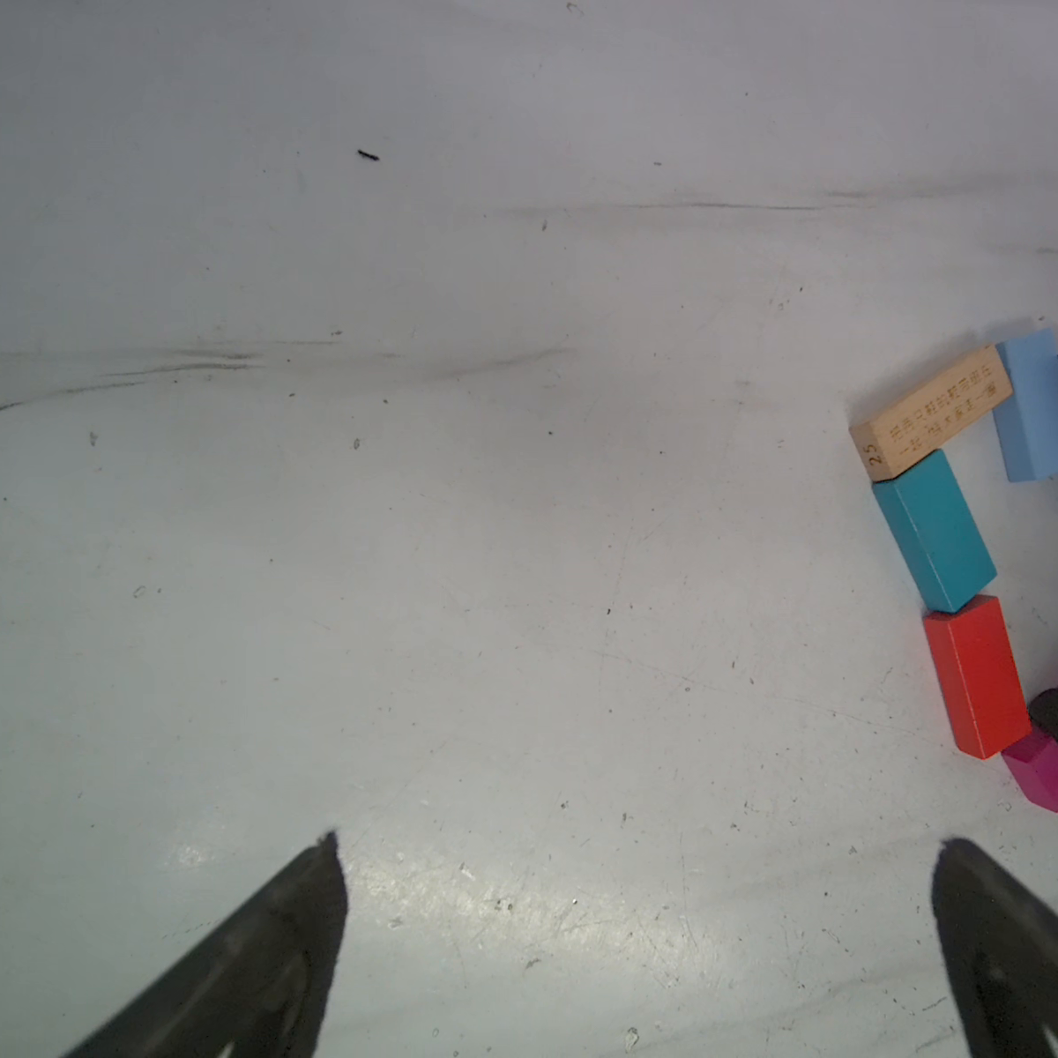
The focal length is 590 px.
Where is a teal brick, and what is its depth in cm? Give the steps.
Location: (920, 501)
Endpoints: (907, 470), (968, 601)
Apparent span = sqrt((968 - 907)**2 + (601 - 470)**2) = 145 px
True span ~ 6.0 cm
Distance = focal length * true span / apparent span = 590 * 6.0 / 145 = 24.4 cm
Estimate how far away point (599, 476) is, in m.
0.221
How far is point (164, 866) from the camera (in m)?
0.181
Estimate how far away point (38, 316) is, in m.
0.172
